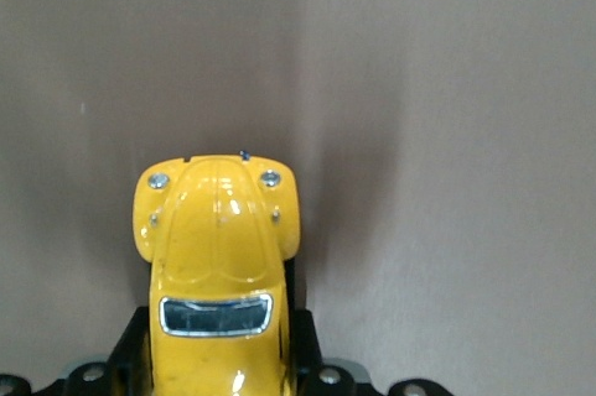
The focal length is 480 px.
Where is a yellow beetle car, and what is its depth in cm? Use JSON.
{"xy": [214, 215], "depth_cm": 13.0}
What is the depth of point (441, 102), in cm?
13.7
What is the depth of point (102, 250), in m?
0.156
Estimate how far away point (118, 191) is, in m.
0.151
